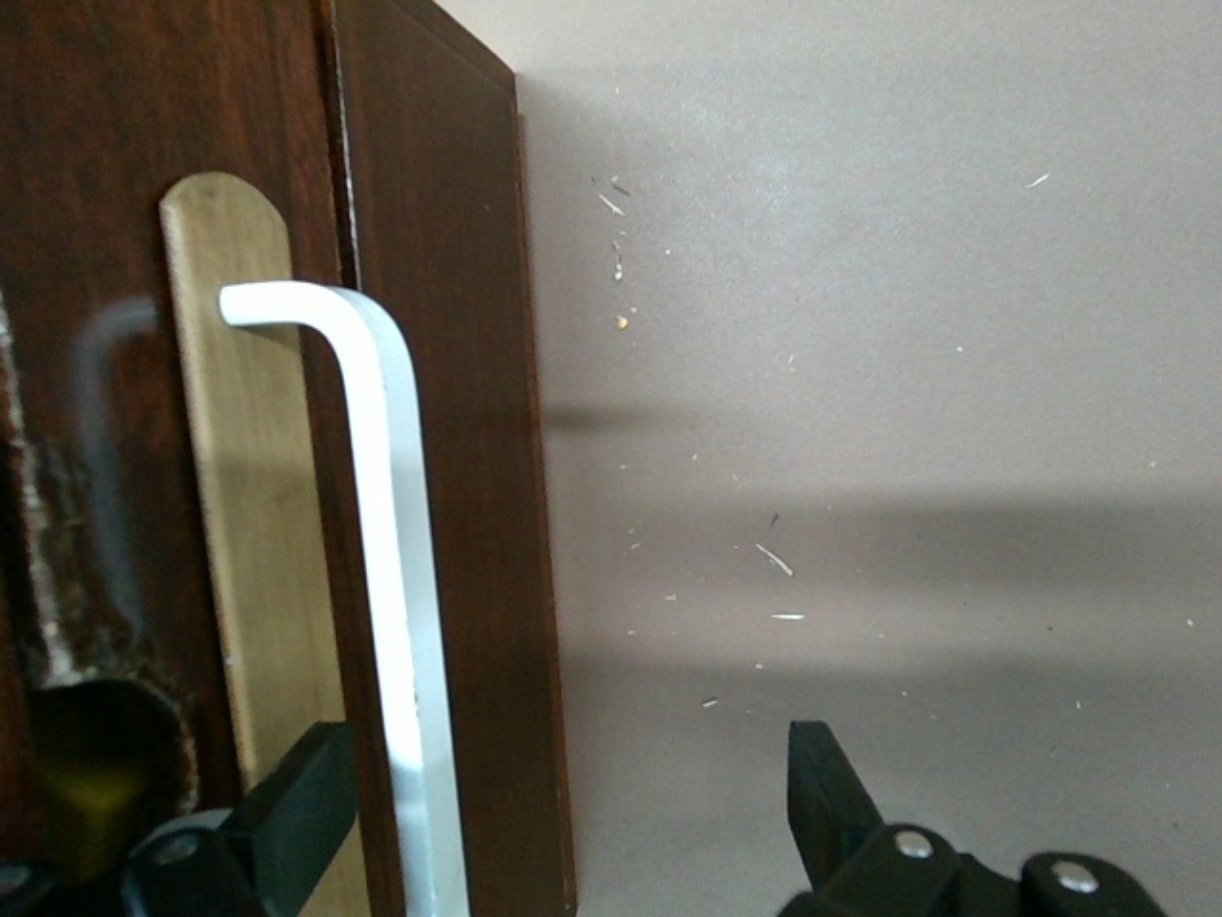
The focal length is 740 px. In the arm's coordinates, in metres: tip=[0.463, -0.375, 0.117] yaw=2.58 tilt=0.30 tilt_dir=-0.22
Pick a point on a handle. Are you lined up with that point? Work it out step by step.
Handle: at (394, 574)
Going straight down, the gripper lands at: (681, 569)
Offset right in the image ~ -0.018 m
Offset up in the image ~ 0.050 m
Image right, in the arm's axes = (cos(yaw), sin(yaw)) = (cos(2.58), sin(2.58)) = (-0.846, 0.533)
Image up, in the arm's axes = (-sin(yaw), cos(yaw)) = (-0.533, -0.846)
Move = offset right * image right + offset up * image up = -0.018 * (-0.846, 0.533) + 0.050 * (-0.533, -0.846) = (-0.011, -0.052) m
New position = tip + move = (0.463, -0.375) + (-0.011, -0.052) = (0.452, -0.427) m
Distance to move = sqrt((-0.011)**2 + (-0.052)**2) = 0.053 m
Lined up (within 0.02 m)? 0.053 >= 0.02, so no
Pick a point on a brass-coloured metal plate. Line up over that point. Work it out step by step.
Brass-coloured metal plate: at (249, 574)
Going straight down, the gripper lands at: (681, 569)
Offset right in the image ~ -0.052 m
Offset up in the image ~ 0.047 m
Image right, in the arm's axes = (cos(yaw), sin(yaw)) = (cos(2.58), sin(2.58)) = (-0.846, 0.533)
Image up, in the arm's axes = (-sin(yaw), cos(yaw)) = (-0.533, -0.846)
Move = offset right * image right + offset up * image up = -0.052 * (-0.846, 0.533) + 0.047 * (-0.533, -0.846) = (0.019, -0.067) m
New position = tip + move = (0.463, -0.375) + (0.019, -0.067) = (0.482, -0.442) m
Distance to move = sqrt(0.019**2 + (-0.067)**2) = 0.070 m
Lined up before the move (within 0.02 m)? 0.070 >= 0.02, so no
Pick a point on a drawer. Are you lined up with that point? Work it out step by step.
Drawer: at (210, 574)
Going straight down, the gripper lands at: (681, 569)
Offset right in the image ~ -0.054 m
Offset up in the image ~ 0.049 m
Image right, in the arm's axes = (cos(yaw), sin(yaw)) = (cos(2.58), sin(2.58)) = (-0.846, 0.533)
Image up, in the arm's axes = (-sin(yaw), cos(yaw)) = (-0.533, -0.846)
Move = offset right * image right + offset up * image up = -0.054 * (-0.846, 0.533) + 0.049 * (-0.533, -0.846) = (0.020, -0.070) m
New position = tip + move = (0.463, -0.375) + (0.020, -0.070) = (0.483, -0.445) m
Distance to move = sqrt(0.020**2 + (-0.070)**2) = 0.073 m
Lined up (within 0.02 m)? 0.073 >= 0.02, so no
